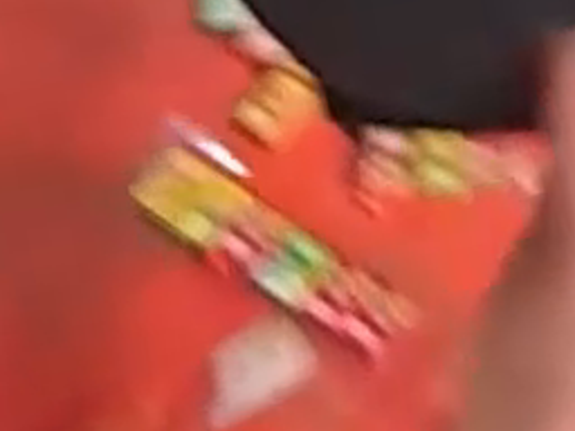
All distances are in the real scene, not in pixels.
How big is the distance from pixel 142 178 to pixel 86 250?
0.105 ft

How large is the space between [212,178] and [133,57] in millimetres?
60

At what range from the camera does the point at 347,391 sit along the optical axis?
553 millimetres

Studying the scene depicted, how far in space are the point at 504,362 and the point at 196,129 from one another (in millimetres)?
287

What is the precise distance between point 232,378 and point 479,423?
0.247 m

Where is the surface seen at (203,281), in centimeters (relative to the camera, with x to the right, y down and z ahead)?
(-2.9, 2.3, 56.0)

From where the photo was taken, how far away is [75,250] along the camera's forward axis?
1.854 ft

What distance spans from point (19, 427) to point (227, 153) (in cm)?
12.1

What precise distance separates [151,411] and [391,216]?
10.8 cm

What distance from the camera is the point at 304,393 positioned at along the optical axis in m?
0.554

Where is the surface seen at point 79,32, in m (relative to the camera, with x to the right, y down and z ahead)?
(-0.077, -0.067, 0.599)

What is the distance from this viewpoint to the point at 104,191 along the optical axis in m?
0.572

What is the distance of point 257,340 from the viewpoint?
556mm

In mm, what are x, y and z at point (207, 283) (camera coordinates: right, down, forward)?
(-28, 24, 559)

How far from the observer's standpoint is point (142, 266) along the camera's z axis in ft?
1.842

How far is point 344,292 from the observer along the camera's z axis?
0.553 meters

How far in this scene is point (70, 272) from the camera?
56.2 centimetres

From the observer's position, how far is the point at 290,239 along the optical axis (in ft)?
1.839
